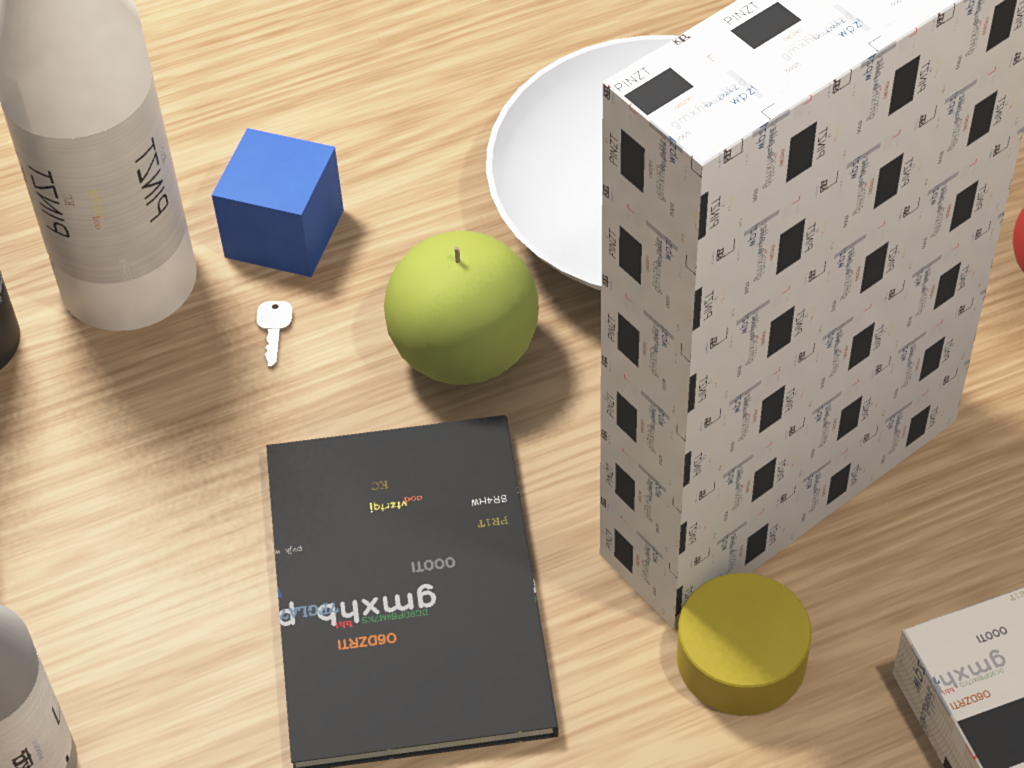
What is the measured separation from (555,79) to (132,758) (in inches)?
17.88

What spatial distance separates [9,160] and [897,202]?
0.569 metres

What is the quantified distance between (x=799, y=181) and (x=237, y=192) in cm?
41.1

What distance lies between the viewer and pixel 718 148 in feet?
2.532

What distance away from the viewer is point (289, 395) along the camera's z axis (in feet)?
3.683

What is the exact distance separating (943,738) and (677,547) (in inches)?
5.87

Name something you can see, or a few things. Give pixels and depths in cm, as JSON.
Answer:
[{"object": "box", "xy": [791, 266], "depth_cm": 86.5}, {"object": "cube", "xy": [278, 202], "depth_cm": 113.6}]

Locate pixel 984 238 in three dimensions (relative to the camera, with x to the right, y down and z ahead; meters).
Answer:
(0.217, -0.067, 0.974)

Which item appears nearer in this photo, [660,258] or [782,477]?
[660,258]

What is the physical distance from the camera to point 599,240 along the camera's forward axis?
1.176 m

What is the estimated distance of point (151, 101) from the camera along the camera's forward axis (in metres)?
1.057

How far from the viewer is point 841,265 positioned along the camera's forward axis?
894mm

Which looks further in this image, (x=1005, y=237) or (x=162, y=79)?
(x=162, y=79)

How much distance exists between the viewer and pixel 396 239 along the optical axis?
3.892ft

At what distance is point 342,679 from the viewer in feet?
3.302

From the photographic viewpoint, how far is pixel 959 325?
1020 mm

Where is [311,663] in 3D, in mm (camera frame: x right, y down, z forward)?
(-96, 133, 1012)

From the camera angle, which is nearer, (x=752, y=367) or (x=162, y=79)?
(x=752, y=367)
